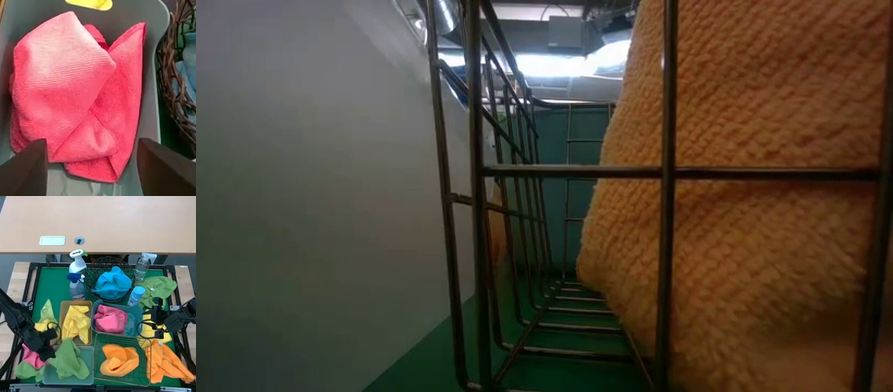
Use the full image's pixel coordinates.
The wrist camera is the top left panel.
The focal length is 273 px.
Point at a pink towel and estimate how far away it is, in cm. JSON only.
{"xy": [72, 92], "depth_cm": 26.8}
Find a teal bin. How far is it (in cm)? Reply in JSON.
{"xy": [155, 27], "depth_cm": 32.6}
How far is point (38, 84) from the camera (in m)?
0.266
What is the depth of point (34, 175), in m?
0.080
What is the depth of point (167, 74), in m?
0.304
